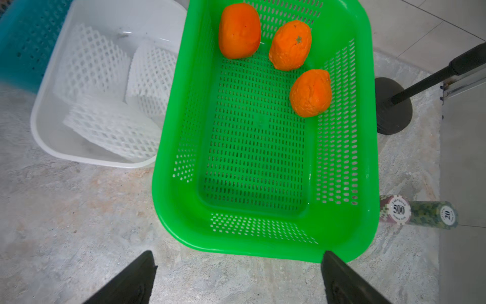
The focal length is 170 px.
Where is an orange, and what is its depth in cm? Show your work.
Position in the image: (240, 30)
Opposite edges: (219, 31), (260, 31)
Size in the image = 260 - 219 = 41 px
Real size: about 6.8 cm
Depth = focal length * real size / size in the image = 170 * 6.8 / 41 = 28.2 cm
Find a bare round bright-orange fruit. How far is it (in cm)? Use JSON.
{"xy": [311, 95], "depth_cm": 26.8}
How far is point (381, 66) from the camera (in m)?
0.383
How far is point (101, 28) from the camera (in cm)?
26.7
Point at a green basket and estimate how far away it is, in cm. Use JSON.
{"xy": [265, 184], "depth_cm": 29.0}
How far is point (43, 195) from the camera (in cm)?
24.6
